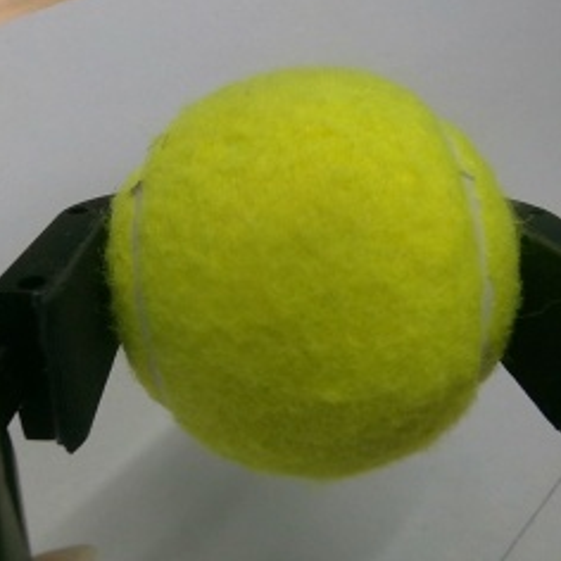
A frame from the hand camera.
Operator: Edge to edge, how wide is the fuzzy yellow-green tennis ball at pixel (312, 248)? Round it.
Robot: 6 centimeters
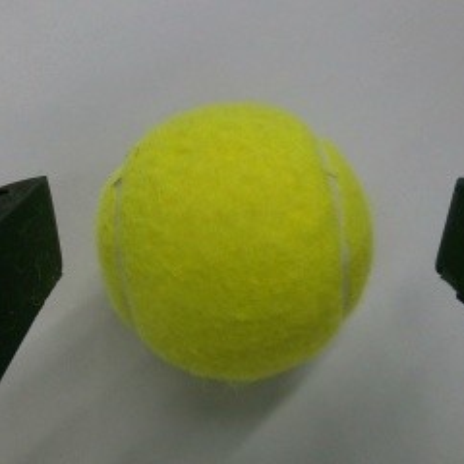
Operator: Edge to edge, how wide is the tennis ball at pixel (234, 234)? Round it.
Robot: 5 centimeters
